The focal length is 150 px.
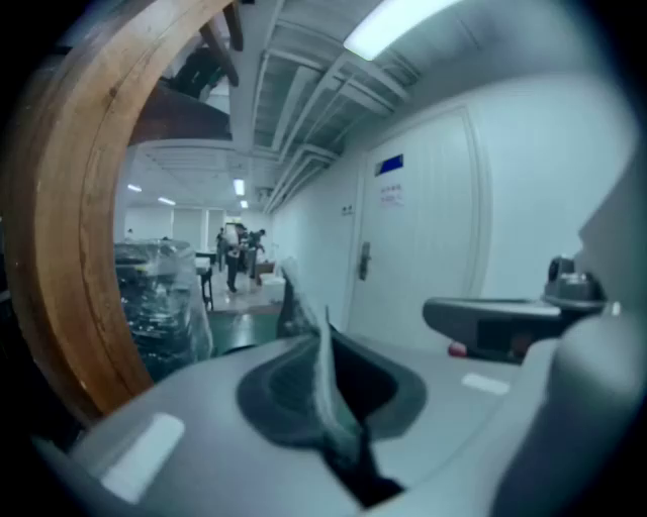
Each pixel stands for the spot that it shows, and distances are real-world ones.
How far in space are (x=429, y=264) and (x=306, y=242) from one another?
209.6cm

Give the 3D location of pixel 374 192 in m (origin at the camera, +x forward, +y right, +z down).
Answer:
(1.200, 0.420, -0.567)

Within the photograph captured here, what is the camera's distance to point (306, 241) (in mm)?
2652

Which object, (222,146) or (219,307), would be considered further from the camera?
(219,307)

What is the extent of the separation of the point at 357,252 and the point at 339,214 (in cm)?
57.6

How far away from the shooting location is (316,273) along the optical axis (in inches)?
88.18

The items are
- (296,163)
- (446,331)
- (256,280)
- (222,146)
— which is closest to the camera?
(446,331)

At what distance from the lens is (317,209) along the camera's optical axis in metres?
2.264

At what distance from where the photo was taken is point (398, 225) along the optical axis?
3.278ft

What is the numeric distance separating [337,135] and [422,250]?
72.71 inches

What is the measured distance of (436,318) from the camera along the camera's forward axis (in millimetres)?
103

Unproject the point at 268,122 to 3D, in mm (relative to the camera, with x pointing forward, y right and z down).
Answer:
(1457, -707, -1706)

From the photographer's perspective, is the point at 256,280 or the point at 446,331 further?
the point at 256,280

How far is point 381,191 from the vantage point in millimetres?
1133

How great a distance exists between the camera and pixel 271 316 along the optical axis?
205.0 cm

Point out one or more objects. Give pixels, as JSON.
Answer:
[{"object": "dust bag", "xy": [302, 296]}]

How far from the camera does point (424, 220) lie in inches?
32.65

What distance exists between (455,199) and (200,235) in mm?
6396
